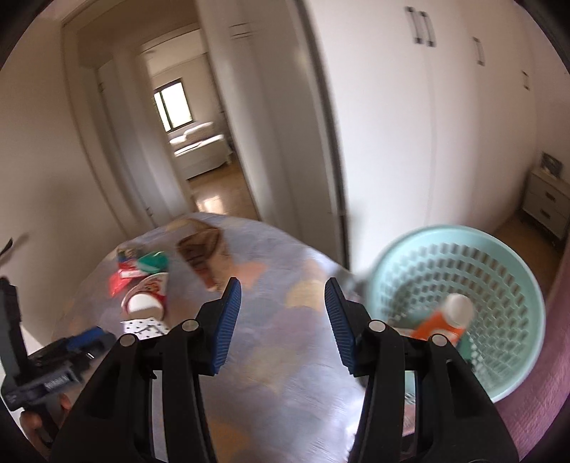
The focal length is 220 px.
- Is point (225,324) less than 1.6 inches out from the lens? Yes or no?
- No.
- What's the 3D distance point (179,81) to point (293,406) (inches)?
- It's about 225.7 inches.
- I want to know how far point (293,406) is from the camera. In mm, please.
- Roughly 142 millimetres from the viewpoint.
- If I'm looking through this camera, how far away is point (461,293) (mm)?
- Roughly 292 millimetres.
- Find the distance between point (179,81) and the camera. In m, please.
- That's 3.825 metres.
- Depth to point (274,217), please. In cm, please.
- I'd say 119.5 centimetres.
